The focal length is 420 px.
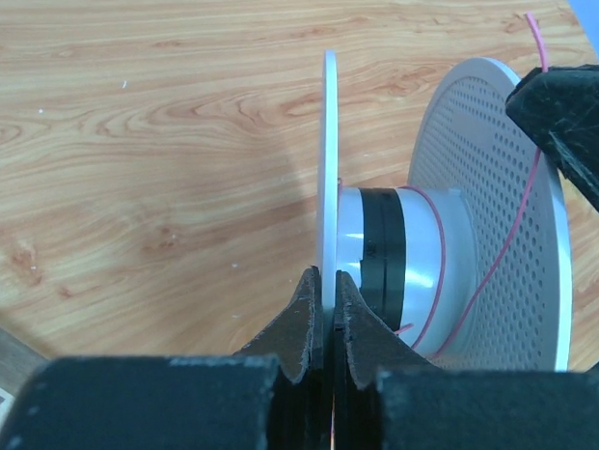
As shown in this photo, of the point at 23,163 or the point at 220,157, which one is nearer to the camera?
the point at 23,163

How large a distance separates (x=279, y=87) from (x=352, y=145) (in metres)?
0.09

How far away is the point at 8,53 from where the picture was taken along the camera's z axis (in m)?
0.33

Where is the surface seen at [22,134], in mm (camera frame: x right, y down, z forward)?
(-200, -65, 319)

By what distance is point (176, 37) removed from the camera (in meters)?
0.39

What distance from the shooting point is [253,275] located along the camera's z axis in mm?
340

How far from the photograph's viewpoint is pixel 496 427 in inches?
1.16

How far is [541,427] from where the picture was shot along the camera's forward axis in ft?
0.10

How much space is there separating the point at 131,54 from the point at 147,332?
0.760 ft

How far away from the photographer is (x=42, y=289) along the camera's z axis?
292 millimetres

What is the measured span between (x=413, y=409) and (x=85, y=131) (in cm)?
35.9

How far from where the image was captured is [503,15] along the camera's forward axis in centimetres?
56.2

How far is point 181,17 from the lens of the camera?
1.289 feet

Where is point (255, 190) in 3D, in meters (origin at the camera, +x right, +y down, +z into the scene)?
(-0.037, -0.029, 0.363)

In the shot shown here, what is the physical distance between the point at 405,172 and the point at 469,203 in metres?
0.26

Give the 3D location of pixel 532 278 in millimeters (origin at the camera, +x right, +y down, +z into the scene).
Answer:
(70, 16, 119)

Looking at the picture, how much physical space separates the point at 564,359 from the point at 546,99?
6.8 centimetres

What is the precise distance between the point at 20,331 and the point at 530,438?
0.32 metres

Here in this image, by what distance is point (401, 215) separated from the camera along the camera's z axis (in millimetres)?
178

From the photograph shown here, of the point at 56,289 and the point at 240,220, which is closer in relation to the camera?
the point at 56,289

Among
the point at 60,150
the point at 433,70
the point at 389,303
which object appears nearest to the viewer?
the point at 389,303

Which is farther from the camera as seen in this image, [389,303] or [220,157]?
[220,157]

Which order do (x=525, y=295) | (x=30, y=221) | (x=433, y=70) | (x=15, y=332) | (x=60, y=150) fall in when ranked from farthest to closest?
1. (x=433, y=70)
2. (x=60, y=150)
3. (x=30, y=221)
4. (x=15, y=332)
5. (x=525, y=295)
